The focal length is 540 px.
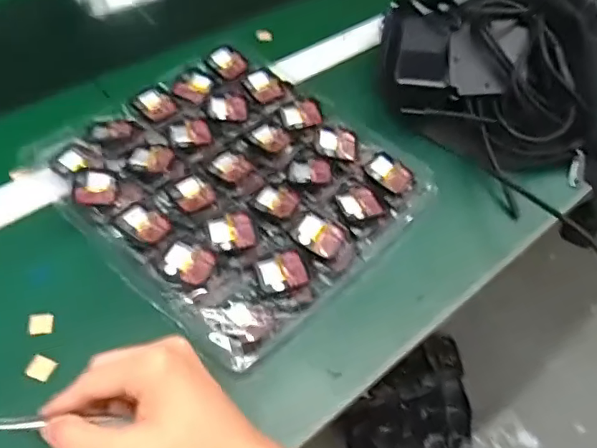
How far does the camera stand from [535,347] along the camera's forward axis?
127.1cm

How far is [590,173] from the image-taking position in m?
0.569

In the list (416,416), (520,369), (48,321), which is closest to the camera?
(48,321)

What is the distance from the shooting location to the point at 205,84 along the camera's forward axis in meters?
0.565

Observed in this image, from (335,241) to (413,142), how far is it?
0.186 m

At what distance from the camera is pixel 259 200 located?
0.480 m

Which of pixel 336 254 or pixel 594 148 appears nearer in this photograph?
pixel 336 254

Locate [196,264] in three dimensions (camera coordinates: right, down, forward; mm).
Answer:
(-80, 31, 420)

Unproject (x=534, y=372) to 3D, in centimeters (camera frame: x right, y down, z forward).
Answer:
(57.5, 36.1, 131.5)

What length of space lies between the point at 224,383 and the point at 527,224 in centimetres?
32.4

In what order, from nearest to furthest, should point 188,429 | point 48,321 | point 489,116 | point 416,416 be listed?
1. point 188,429
2. point 48,321
3. point 489,116
4. point 416,416

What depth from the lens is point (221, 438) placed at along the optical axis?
32.0 centimetres

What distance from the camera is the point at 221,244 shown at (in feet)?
1.447

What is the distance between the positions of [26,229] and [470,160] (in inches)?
16.68

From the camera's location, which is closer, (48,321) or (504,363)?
(48,321)

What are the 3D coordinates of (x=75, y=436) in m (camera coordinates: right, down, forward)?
(-0.131, 0.125, 0.316)

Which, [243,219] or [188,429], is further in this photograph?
[243,219]

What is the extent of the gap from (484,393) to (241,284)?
1.230 metres

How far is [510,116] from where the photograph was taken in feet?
1.784

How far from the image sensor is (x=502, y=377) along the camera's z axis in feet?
4.564

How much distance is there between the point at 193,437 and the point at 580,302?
1.003m

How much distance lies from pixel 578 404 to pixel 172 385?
1.206 meters

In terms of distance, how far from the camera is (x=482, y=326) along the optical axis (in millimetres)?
1354
